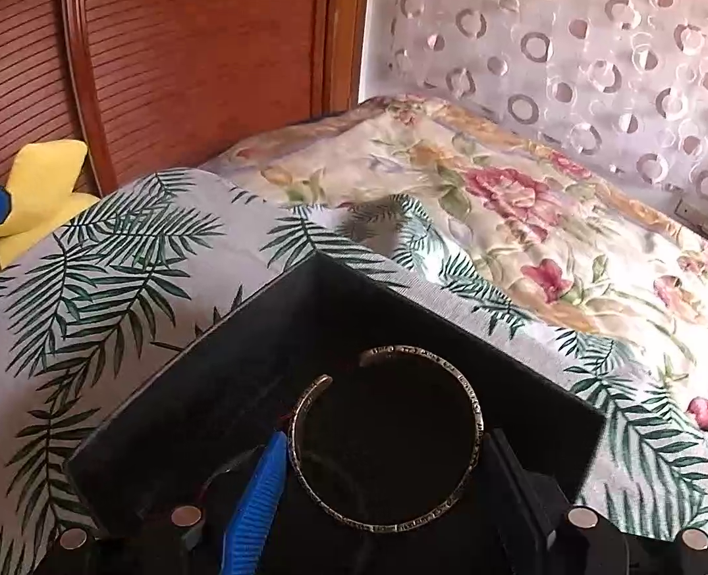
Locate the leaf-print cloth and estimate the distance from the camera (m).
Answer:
(122, 260), 0.251 m

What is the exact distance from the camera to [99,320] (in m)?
0.212

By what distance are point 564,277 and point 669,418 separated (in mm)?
567

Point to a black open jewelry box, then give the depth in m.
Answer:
(229, 393), 0.150 m

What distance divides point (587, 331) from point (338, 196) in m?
0.524

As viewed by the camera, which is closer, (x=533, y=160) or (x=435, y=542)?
(x=435, y=542)

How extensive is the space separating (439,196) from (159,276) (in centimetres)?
70.4

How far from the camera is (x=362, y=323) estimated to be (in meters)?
0.159

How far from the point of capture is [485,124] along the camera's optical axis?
1158 millimetres

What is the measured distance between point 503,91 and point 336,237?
1817 mm

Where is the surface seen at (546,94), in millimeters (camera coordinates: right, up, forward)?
(843, 909, 1548)

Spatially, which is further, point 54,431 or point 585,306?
point 585,306

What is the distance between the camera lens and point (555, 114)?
5.166 ft

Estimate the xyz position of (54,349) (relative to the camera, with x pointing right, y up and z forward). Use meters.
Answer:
(-0.183, -0.030, 0.195)

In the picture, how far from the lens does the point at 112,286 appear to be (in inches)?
9.17

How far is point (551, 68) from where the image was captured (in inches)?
57.37

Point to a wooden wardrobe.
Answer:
[122, 24]

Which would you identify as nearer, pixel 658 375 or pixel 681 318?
pixel 658 375

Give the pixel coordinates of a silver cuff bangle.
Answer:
[456, 381]

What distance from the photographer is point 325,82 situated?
1160mm

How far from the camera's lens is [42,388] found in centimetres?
17.5
